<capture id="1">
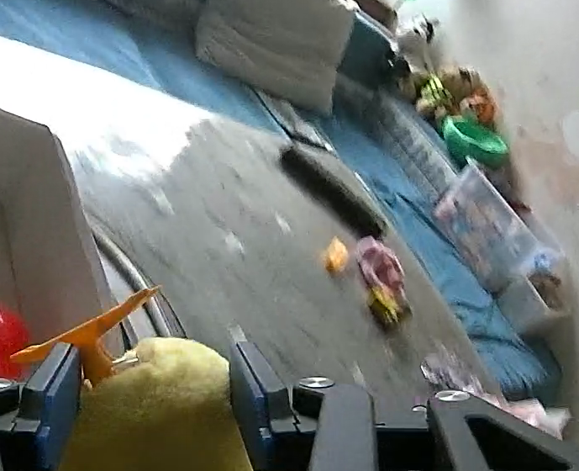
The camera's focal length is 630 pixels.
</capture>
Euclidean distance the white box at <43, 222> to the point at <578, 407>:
2.1 meters
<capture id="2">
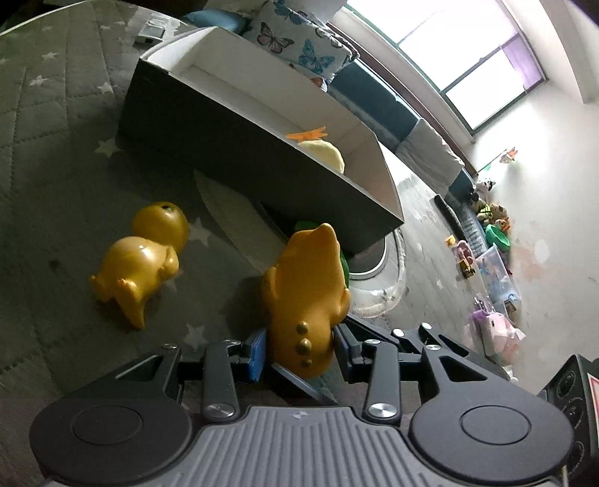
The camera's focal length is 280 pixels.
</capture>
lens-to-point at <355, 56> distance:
1.4 meters
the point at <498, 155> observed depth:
2.2 meters
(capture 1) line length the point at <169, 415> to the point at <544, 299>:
2.1 meters
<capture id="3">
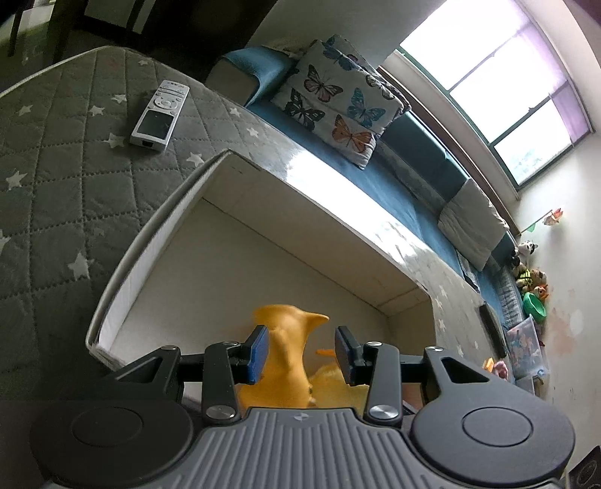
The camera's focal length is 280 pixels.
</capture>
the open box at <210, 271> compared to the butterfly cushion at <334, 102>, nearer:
the open box
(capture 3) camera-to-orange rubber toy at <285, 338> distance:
0.2 meters
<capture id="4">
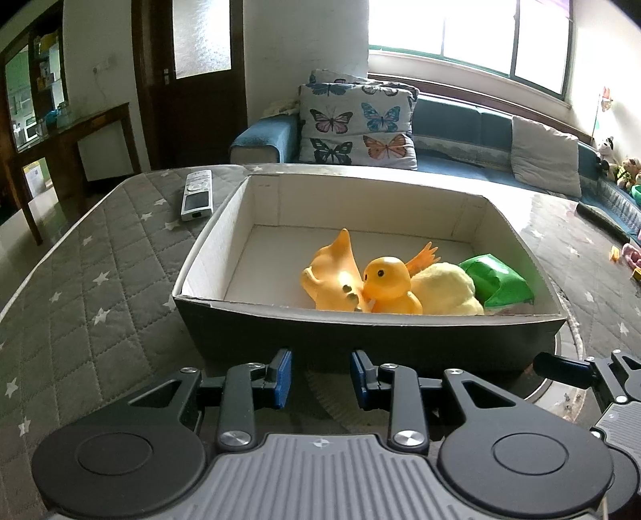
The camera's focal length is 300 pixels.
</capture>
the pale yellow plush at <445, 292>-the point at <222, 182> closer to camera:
the pale yellow plush at <445, 292>
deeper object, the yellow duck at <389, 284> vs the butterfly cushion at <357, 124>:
the butterfly cushion
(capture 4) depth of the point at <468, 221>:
0.3 meters
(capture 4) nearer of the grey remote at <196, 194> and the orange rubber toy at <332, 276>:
the orange rubber toy
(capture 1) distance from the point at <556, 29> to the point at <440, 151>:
0.7 meters
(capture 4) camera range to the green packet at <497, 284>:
0.2 meters
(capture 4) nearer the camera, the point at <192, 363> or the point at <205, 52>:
the point at <192, 363>
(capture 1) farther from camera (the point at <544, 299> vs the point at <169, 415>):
the point at <544, 299>
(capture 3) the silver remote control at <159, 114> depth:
0.3 meters
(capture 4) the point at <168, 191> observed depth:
0.5 meters
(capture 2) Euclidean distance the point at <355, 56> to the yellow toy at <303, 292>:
1.8 meters
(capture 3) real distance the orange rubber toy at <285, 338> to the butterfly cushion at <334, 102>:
1.4 meters
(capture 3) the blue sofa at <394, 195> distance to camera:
1.5 meters
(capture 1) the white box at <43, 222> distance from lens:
0.3 meters
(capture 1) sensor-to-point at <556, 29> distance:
2.3 meters
